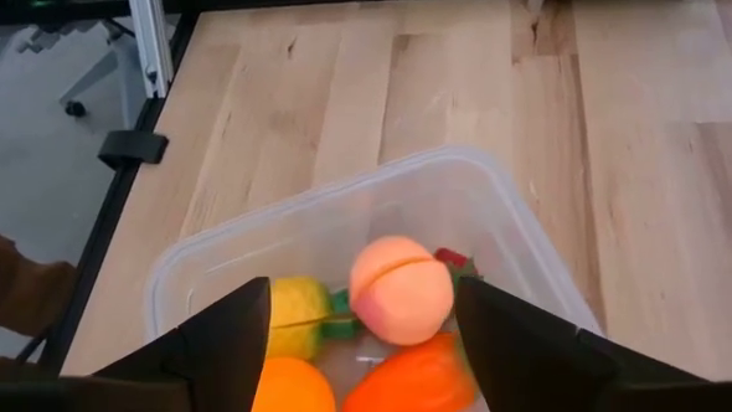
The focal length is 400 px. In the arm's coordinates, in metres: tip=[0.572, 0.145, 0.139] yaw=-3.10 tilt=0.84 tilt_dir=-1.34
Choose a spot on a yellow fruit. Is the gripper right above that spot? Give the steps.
Yellow fruit: pixel (295, 309)
Where the gripper would land: (394, 352)
Offset right in the image ≈ -0.050 m
Offset up in the image ≈ 0.022 m
Image right, in the arm's axes = (cos(yaw), sin(yaw)) = (cos(-3.10), sin(-3.10)) = (-0.999, -0.042)
Image up, in the arm's axes = (-sin(yaw), cos(yaw)) = (0.042, -0.999)
Move = offset right × image right + offset up × image up = -0.050 × (-0.999, -0.042) + 0.022 × (0.042, -0.999) = (0.051, -0.020) m
Target = tip + move = (0.572, 0.145) + (0.051, -0.020) = (0.623, 0.125) m
Distance to move = √(0.051² + (-0.020)²) = 0.055 m
Lined up (within 0.02 m)? 0.055 ≥ 0.02, so no
